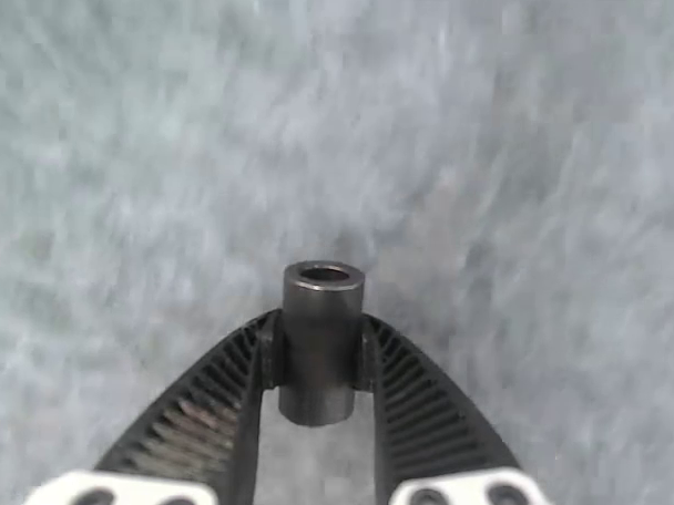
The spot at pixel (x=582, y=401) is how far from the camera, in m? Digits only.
0.144

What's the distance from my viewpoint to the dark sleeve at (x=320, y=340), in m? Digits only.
0.108

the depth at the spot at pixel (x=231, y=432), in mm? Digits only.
87

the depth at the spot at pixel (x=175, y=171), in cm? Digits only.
12.5

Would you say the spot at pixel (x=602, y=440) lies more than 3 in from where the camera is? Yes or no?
yes

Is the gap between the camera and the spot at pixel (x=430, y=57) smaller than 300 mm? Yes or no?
yes

